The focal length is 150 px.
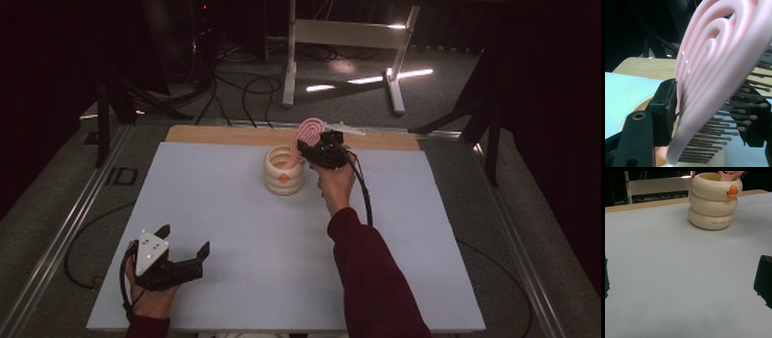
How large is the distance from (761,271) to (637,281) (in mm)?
166

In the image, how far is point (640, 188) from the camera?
5.216 ft

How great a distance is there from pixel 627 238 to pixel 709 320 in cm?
21.4

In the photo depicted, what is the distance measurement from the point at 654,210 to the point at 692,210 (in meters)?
0.13

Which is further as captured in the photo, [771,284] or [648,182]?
[648,182]

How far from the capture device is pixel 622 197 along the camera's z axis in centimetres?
162.0

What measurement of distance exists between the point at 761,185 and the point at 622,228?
115.6 cm

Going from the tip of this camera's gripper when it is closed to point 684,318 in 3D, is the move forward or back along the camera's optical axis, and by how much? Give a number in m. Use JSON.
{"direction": "forward", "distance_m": 0.062}

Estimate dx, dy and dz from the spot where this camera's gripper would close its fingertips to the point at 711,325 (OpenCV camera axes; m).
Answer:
(0.032, 0.072, 0.060)

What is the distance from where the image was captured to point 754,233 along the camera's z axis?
348 millimetres

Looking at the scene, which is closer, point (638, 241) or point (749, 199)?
point (638, 241)

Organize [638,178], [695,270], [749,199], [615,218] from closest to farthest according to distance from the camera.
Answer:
[695,270]
[615,218]
[749,199]
[638,178]

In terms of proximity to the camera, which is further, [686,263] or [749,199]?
[749,199]

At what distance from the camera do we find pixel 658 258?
0.831 ft

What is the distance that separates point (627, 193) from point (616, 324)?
65.78 inches

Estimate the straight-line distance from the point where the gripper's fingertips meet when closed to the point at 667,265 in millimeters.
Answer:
130

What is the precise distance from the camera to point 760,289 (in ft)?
0.30

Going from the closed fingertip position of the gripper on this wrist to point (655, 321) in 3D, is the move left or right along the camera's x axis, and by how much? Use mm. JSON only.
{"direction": "left", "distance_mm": 31}

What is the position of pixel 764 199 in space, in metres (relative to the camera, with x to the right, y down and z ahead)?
(0.247, -0.180, 0.534)

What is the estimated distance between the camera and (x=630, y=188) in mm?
1549

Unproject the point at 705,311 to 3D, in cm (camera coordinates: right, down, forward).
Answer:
(2.0, 6.9, 18.7)

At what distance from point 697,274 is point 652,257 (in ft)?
0.27

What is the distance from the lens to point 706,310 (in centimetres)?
18.8

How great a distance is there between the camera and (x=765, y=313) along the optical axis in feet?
0.64

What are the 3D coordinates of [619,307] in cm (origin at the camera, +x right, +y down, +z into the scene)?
(-8.4, 6.5, 17.5)

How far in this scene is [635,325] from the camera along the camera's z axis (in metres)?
0.16

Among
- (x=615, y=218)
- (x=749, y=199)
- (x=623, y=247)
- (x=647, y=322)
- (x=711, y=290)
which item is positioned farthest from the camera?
(x=749, y=199)
